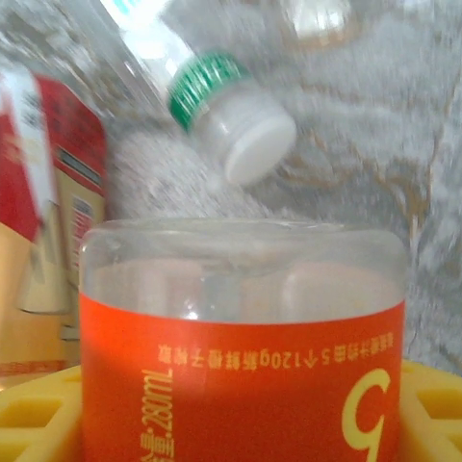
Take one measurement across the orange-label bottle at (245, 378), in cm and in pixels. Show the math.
Physical span ≈ 5.4 cm
Edge pixels: (83, 378), (399, 378)
Apparent span = 399 - 83 = 316 px
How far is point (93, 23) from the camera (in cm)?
24.8
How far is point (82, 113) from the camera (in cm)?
18.8
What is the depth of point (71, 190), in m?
0.166
